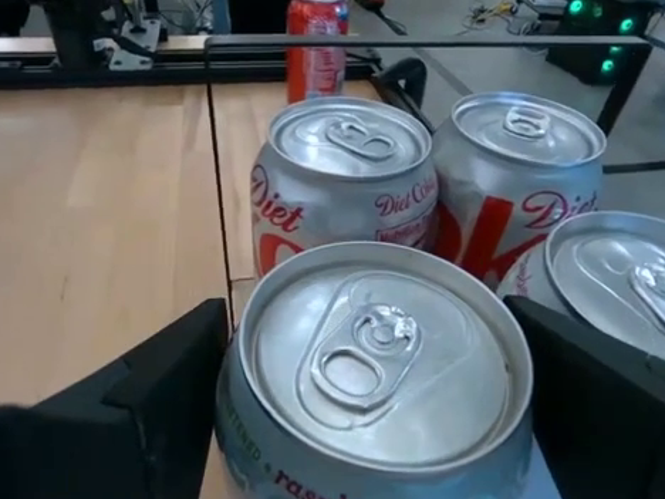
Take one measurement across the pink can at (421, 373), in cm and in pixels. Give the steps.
Actual span ≈ 5.6 cm
Opposite edges: (220, 373), (532, 373)
Span in pixels = 532 - 220 = 312 px
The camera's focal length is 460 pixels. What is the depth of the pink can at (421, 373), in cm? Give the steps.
Distance = focal length * actual span / span in pixels = 460 * 5.6 / 312 = 8.3 cm
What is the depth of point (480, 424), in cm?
7.7
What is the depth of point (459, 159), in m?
0.157
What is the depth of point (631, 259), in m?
0.120
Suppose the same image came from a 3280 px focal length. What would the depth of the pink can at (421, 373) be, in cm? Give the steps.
Distance = focal length * actual span / span in pixels = 3280 * 5.6 / 312 = 58.9 cm
